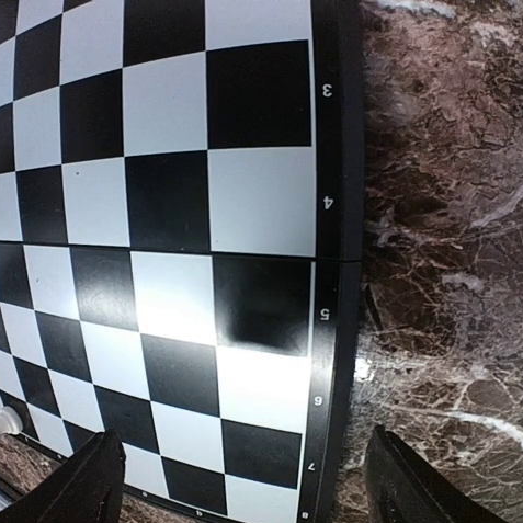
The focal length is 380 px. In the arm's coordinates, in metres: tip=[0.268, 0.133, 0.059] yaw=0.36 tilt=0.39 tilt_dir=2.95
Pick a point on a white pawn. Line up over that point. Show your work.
White pawn: at (8, 424)
Spot straight below the gripper: (276, 393)
Offset right in the picture ≈ -0.165 m
Offset up in the picture ≈ -0.067 m
Picture right, in the arm's axes = (cos(yaw), sin(yaw)) = (cos(0.36), sin(0.36)) = (0.936, 0.352)
Picture up, in the arm's axes = (-sin(yaw), cos(yaw)) = (-0.352, 0.936)
Move = offset right × picture right + offset up × picture up = -0.165 × (0.936, 0.352) + (-0.067) × (-0.352, 0.936) = (-0.131, -0.121) m
Target = tip + move = (0.268, 0.133) + (-0.131, -0.121) = (0.137, 0.012) m
Distance to move = √((-0.131)² + (-0.121)²) = 0.178 m
Lined up to begin with (within 0.02 m)? 0.178 ≥ 0.02, so no
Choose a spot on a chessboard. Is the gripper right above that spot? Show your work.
Chessboard: at (139, 174)
Spot straight below the gripper: (276, 393)
Offset right in the picture ≈ -0.048 m
Offset up in the picture ≈ 0.073 m
Picture right, in the arm's axes = (cos(yaw), sin(yaw)) = (cos(0.36), sin(0.36)) = (0.936, 0.352)
Picture up, in the arm's axes = (-sin(yaw), cos(yaw)) = (-0.352, 0.936)
Move = offset right × picture right + offset up × picture up = -0.048 × (0.936, 0.352) + 0.073 × (-0.352, 0.936) = (-0.071, 0.051) m
Target = tip + move = (0.268, 0.133) + (-0.071, 0.051) = (0.197, 0.184) m
Distance to move = √((-0.071)² + 0.051²) = 0.087 m
Lined up (within 0.02 m)? 0.087 ≥ 0.02, so no
